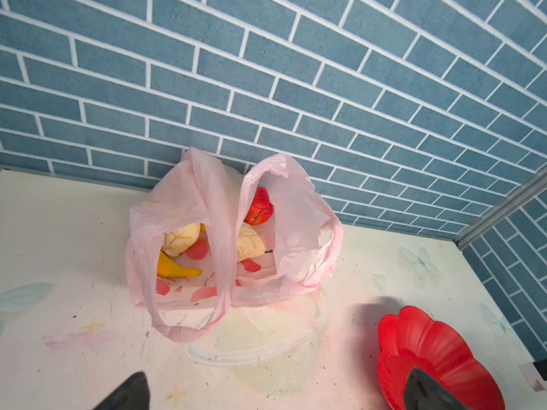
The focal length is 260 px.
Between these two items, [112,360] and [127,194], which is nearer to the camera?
[112,360]

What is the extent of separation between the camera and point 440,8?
42.0 centimetres

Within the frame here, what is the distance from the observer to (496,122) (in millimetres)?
581

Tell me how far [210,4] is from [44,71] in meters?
0.250

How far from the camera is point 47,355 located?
297mm

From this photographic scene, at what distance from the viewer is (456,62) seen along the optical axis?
47.8 centimetres

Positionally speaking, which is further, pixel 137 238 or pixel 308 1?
pixel 308 1

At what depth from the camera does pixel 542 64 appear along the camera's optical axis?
507 mm

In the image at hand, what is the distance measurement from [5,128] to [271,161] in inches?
16.89

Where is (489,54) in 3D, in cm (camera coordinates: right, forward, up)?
(37.8, 48.0, 24.3)

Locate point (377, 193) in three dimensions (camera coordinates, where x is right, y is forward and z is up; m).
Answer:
(0.265, 0.670, 0.023)

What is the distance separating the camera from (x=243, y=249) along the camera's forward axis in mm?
452

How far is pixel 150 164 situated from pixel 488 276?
39.32 inches

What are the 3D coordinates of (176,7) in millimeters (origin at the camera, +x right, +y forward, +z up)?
(-126, 368, 240)

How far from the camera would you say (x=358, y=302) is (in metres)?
0.524

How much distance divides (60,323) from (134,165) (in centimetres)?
27.8

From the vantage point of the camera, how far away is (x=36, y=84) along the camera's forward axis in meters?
0.398

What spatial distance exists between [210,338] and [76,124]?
0.389 meters

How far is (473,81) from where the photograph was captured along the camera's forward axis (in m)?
0.509

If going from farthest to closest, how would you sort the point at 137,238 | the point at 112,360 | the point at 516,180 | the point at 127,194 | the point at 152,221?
the point at 516,180
the point at 127,194
the point at 112,360
the point at 152,221
the point at 137,238

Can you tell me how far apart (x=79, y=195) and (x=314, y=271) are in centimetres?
45.8

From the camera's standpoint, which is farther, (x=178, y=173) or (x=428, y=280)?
(x=428, y=280)

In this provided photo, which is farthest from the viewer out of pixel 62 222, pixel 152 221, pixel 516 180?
pixel 516 180
